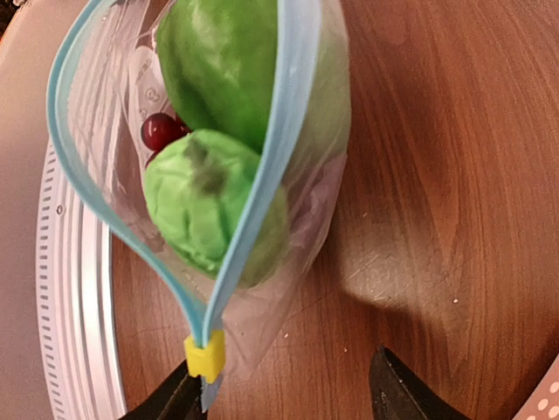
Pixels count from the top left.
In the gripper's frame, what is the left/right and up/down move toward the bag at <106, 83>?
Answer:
19.8 cm left, then 10.6 cm up.
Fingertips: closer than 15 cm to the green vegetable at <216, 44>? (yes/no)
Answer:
Yes.
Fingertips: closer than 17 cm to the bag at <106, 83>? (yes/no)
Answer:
No.
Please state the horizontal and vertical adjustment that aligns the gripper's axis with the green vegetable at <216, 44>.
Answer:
2.5 cm left, then 10.3 cm up.
